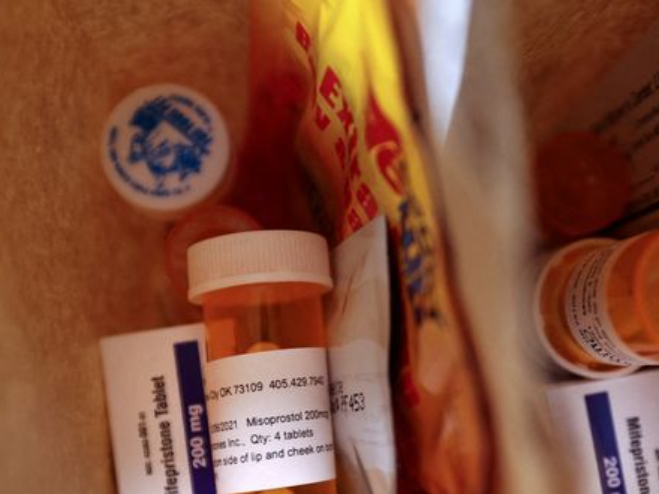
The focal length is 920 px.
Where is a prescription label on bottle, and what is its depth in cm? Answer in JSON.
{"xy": [270, 419], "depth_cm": 19.5}
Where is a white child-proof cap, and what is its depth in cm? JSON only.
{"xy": [258, 261], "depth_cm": 20.2}
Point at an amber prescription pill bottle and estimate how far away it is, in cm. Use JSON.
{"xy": [270, 404], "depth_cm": 19.5}
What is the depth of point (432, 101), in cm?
15.0
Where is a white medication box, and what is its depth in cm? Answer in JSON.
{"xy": [631, 488], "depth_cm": 21.8}
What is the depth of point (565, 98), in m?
0.245
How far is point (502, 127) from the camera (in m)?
0.147
